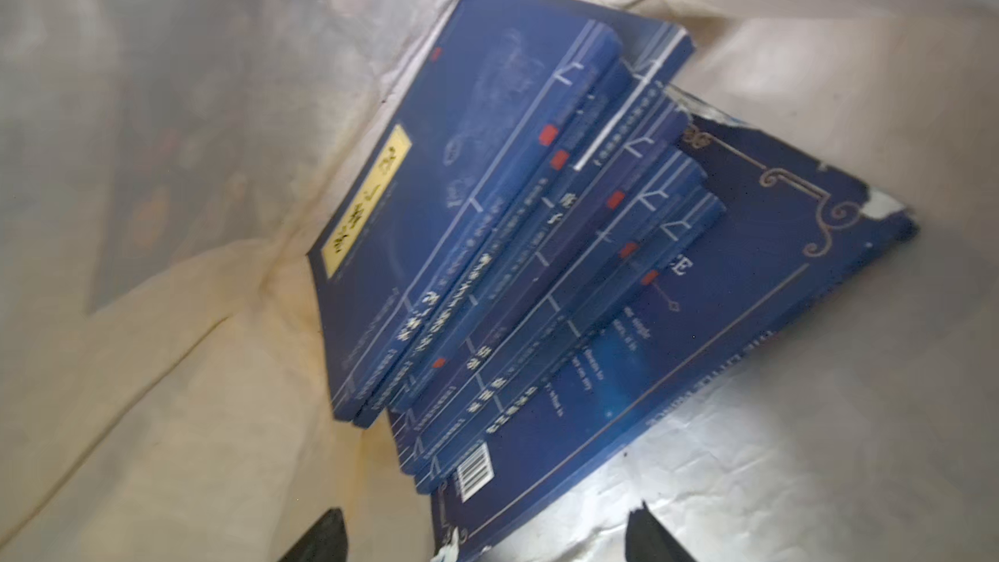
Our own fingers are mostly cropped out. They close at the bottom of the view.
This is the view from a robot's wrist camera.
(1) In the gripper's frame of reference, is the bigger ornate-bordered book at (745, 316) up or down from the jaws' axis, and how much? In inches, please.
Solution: 1.1 up
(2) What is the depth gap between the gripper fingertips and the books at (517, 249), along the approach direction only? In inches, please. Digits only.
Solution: 3.9
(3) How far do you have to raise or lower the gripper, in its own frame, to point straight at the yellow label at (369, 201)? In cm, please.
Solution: 4.3 up
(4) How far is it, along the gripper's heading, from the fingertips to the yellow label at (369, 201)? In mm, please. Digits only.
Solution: 169
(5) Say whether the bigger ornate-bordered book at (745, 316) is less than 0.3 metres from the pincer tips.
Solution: yes
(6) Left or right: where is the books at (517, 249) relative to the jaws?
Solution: right
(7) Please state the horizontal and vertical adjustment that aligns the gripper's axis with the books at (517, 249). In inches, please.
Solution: 0.4 right and 1.5 up
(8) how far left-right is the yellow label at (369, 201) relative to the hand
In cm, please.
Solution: 7.3 left
